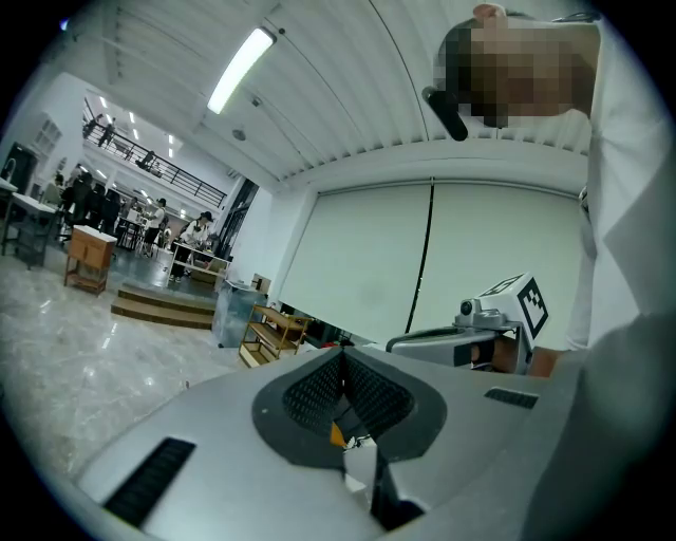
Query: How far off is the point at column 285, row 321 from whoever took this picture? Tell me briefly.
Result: Looks like 154 centimetres.
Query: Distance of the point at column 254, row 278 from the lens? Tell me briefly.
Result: 239 centimetres.
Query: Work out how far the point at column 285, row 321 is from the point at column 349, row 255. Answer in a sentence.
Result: That's roughly 100 centimetres.
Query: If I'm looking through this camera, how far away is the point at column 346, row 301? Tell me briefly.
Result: 168 centimetres, roughly.
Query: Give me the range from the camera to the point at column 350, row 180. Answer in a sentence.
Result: It's 197 centimetres away.
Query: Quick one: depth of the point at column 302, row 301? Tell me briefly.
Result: 200 centimetres.
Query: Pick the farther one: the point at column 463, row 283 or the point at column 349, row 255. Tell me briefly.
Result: The point at column 349, row 255, I'd say.
